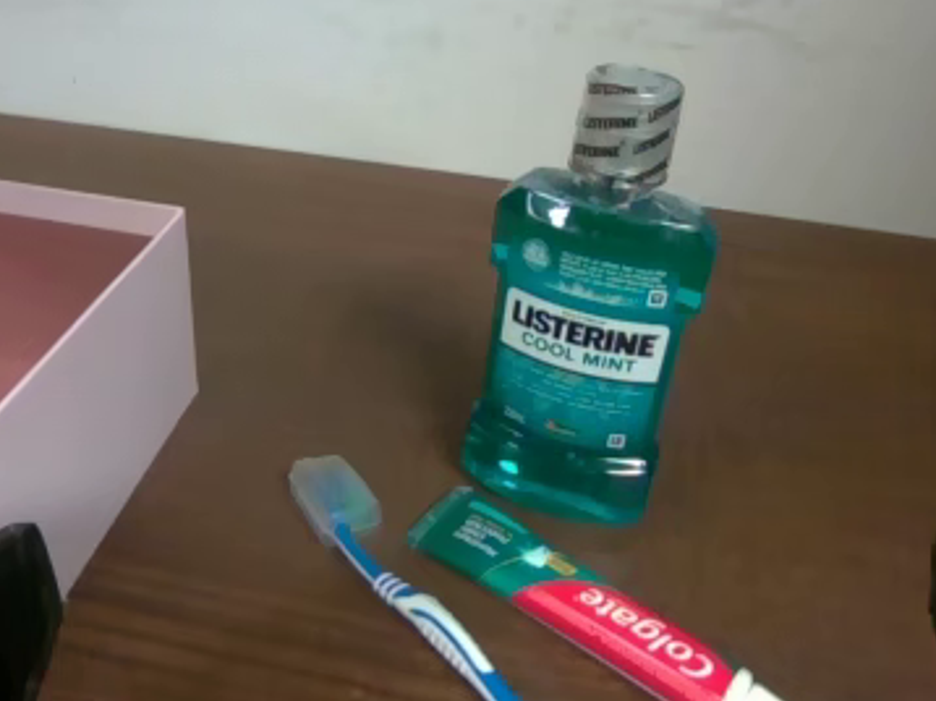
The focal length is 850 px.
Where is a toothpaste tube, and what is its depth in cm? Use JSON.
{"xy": [466, 534], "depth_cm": 31.2}
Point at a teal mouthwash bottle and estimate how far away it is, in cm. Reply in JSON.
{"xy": [602, 239], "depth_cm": 27.7}
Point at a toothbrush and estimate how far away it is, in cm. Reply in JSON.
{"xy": [328, 487], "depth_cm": 32.8}
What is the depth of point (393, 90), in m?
0.610
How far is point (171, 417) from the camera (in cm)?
35.8
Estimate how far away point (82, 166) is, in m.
0.583
